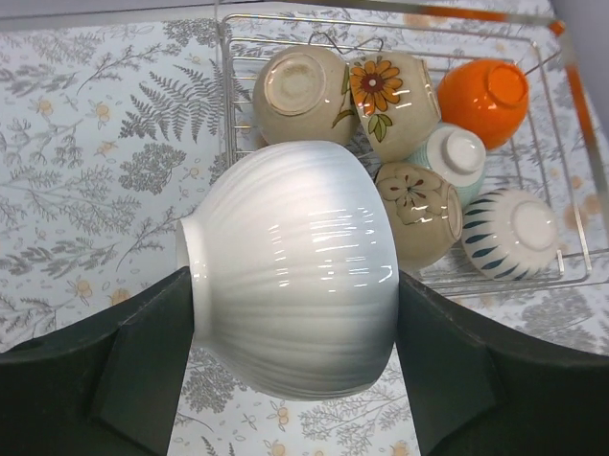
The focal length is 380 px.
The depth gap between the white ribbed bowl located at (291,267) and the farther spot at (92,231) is 10.0 inches.
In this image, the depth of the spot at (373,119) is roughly 13.7 inches.
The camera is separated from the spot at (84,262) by 14.7 inches.
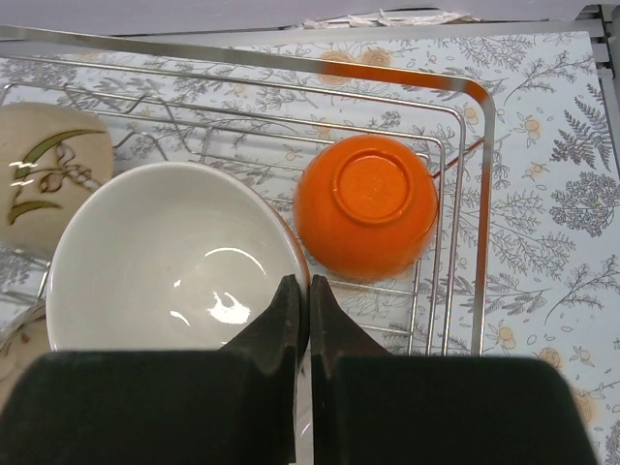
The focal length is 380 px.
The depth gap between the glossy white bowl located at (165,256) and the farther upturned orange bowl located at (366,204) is 2.7 inches.
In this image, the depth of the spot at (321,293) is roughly 4.8 inches.
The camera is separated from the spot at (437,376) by 1.3 inches.
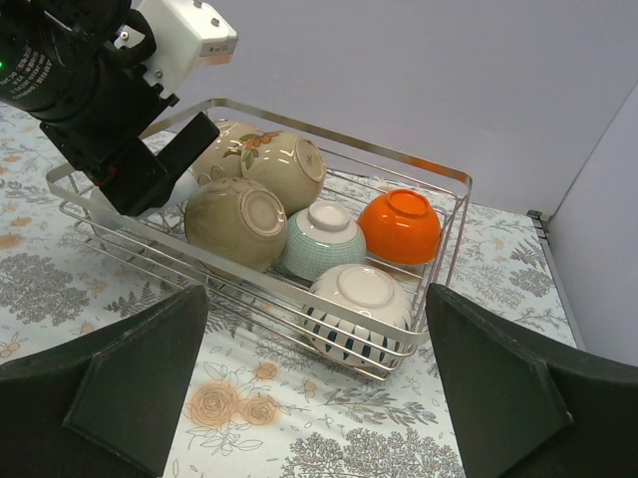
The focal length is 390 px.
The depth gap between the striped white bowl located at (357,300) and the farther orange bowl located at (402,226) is 4.7 inches.
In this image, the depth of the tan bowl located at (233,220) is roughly 14.6 inches.
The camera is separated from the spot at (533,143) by 25.0 inches.
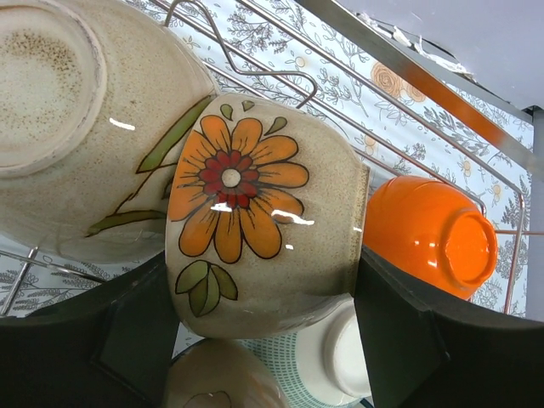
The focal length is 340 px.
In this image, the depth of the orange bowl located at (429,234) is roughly 9.0 inches.
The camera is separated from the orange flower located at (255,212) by 4.4 inches.
